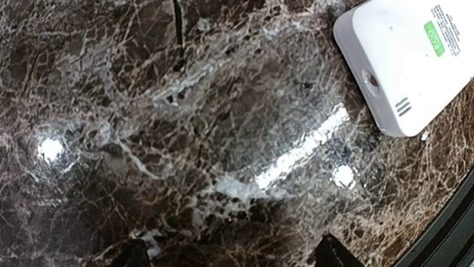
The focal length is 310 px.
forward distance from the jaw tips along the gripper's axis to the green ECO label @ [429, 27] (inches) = 1.8
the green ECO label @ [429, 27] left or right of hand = right
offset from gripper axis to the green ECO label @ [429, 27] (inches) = right: 3.2, then up: 2.6
